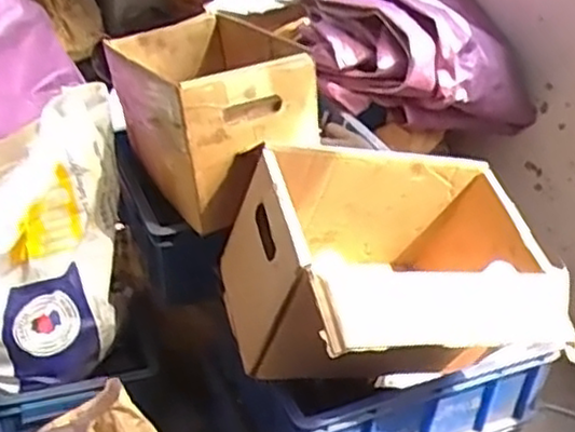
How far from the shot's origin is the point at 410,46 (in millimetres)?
1189

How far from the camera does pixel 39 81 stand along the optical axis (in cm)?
140.7

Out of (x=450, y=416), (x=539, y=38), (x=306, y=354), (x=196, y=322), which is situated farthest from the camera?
(x=539, y=38)

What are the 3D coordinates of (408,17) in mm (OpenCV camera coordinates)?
(190, -311, 1210)

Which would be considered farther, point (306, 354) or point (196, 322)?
point (196, 322)

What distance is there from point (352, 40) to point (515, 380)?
0.611m

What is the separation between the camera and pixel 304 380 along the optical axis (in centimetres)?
92.0

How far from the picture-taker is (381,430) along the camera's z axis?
0.950 meters

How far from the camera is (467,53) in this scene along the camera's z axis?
4.078 feet

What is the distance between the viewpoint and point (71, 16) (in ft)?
5.982

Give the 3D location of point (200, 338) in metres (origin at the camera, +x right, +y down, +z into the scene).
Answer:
(-0.128, 0.179, 1.116)

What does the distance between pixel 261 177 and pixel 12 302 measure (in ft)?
1.284

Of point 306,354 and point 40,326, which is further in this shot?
point 40,326

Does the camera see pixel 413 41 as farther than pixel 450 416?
Yes

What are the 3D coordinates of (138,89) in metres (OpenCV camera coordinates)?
(-0.198, -0.169, 1.015)

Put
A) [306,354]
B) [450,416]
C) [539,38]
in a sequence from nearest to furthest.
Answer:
[306,354]
[450,416]
[539,38]

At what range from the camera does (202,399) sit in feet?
3.669

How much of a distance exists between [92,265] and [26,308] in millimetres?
103

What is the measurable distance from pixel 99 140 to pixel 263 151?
10.89 inches

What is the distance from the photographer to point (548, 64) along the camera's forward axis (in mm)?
1376

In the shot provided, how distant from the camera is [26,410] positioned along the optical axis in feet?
3.420

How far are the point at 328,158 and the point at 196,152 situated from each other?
0.533ft

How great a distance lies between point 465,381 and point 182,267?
0.398m
